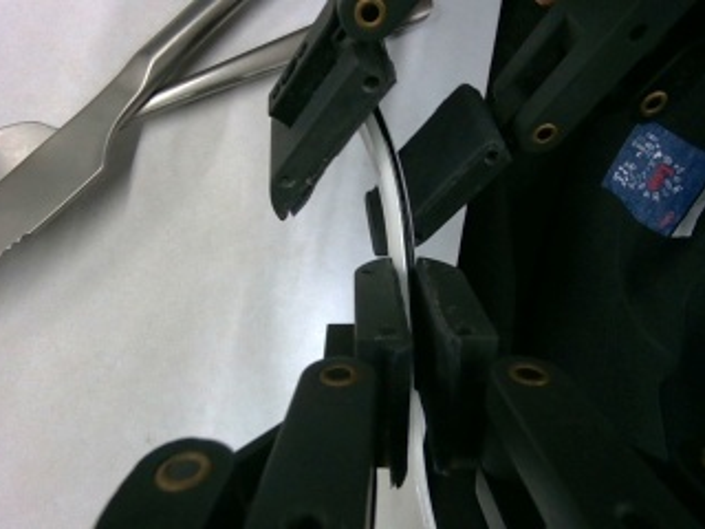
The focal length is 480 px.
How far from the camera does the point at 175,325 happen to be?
0.15 metres

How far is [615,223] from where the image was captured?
0.23 metres

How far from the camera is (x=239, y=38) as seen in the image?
0.520 ft

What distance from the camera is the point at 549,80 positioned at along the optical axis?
0.301ft

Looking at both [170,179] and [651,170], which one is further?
[651,170]

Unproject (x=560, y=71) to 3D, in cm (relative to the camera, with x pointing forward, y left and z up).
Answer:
(9.0, -4.0, 3.7)

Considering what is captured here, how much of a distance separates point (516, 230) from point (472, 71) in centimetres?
9.9

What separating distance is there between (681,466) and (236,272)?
0.416 ft

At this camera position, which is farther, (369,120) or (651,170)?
(651,170)

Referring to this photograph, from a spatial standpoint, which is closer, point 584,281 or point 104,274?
point 104,274

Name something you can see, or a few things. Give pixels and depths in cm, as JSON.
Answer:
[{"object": "spoon", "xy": [408, 217], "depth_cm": 9.4}]

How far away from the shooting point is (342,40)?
97 millimetres

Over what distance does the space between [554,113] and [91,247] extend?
13.3cm

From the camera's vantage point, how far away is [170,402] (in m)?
0.15

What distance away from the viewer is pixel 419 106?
17.0 cm

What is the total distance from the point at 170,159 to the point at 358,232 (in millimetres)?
64

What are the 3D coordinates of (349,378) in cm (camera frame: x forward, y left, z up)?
(6.6, 0.0, -1.6)

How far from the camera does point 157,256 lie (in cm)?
15.0
